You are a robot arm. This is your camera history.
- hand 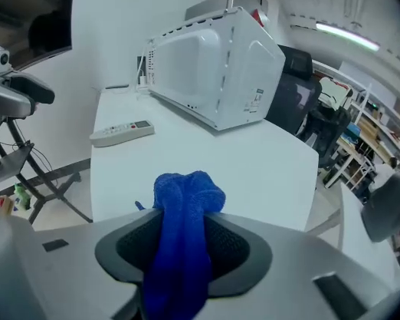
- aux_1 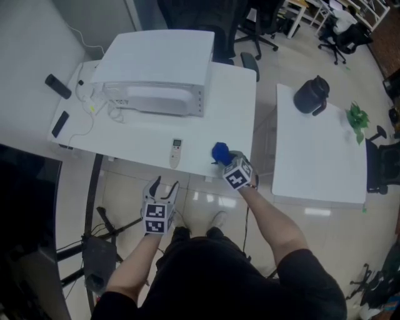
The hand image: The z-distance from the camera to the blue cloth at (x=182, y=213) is 93 millimeters.
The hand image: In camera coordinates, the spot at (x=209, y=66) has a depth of 184 millimeters.
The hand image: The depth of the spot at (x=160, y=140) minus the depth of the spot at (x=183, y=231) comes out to 139 millimeters.
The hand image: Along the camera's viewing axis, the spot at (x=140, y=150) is 193 millimeters out.
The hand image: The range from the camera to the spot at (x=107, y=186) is 128 millimeters.
